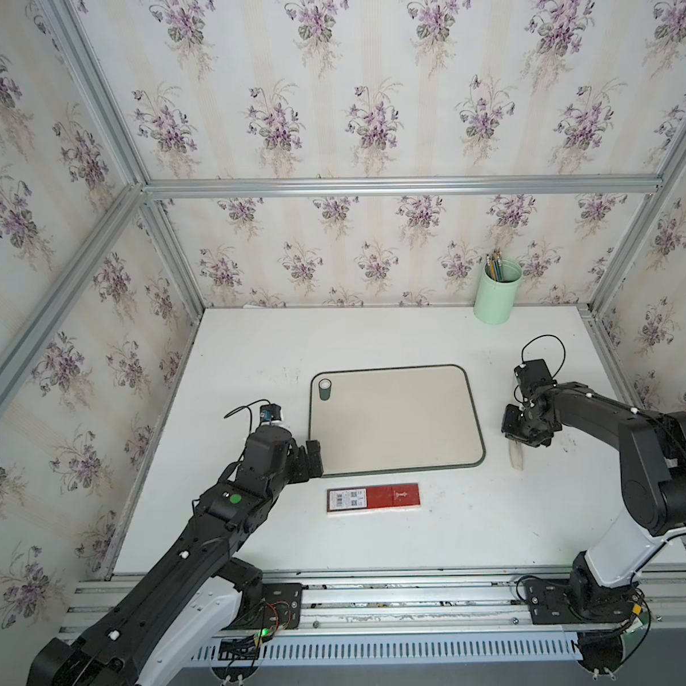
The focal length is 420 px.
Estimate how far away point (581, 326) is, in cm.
119.8
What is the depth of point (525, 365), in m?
0.818
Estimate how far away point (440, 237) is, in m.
1.110
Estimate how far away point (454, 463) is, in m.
0.918
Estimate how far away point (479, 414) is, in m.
1.010
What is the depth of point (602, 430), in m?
0.585
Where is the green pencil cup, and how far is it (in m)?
(494, 302), 1.144 m
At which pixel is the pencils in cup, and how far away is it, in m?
(493, 267), 1.109 m
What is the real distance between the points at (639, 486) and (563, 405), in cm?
19.2
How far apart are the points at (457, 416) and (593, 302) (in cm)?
60.0
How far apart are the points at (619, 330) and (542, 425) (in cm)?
58.1
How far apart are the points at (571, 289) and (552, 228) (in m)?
0.237
